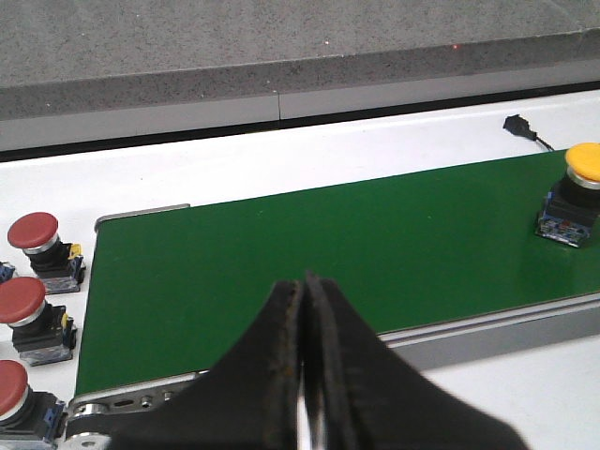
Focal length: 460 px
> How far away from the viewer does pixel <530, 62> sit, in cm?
57.9 centimetres
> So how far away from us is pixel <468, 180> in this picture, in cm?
41.4 centimetres
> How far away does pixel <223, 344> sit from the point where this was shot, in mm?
308 millimetres
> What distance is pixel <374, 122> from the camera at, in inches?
23.3 inches
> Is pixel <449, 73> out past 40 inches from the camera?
No
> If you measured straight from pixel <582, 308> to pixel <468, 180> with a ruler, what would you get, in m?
0.136 metres
